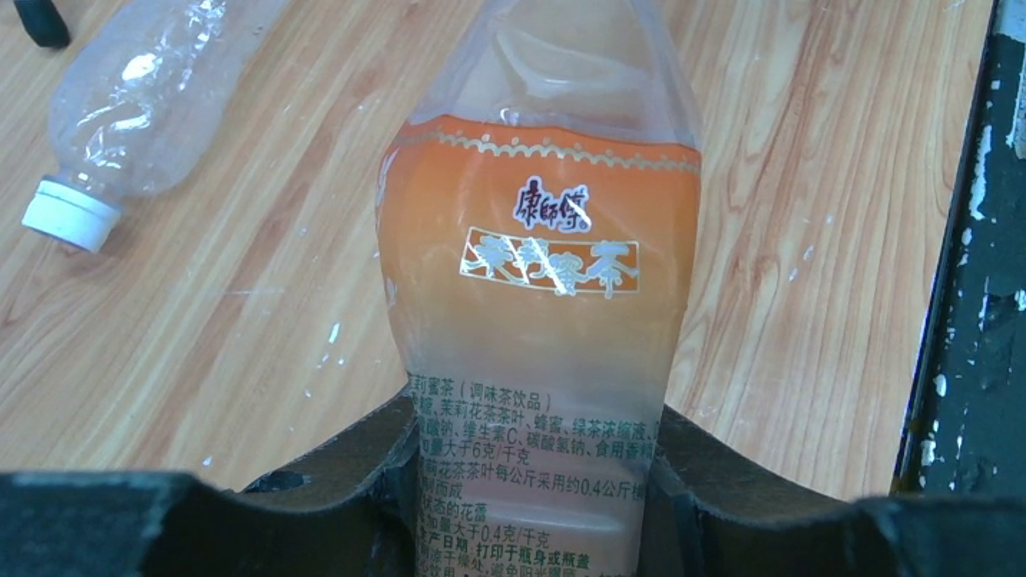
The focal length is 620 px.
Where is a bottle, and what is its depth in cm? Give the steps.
Position in the image: (539, 185)
Edges: (384, 284), (689, 284)
Size in pixels = 689 - 384 = 305 px
Real size ≈ 4.2 cm
Distance = focal length × real size / size in pixels = 620 × 4.2 / 305 = 8.5 cm
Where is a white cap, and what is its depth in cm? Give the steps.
Position in the image: (70, 216)
Edges: (62, 240), (82, 192)
Size in pixels = √((82 - 62)² + (240 - 192)²) = 52 px
Real size ≈ 2.2 cm
Distance = focal length × real size / size in pixels = 620 × 2.2 / 52 = 26.2 cm
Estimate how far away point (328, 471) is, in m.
0.08
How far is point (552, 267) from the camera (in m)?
0.08
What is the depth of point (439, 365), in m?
0.08
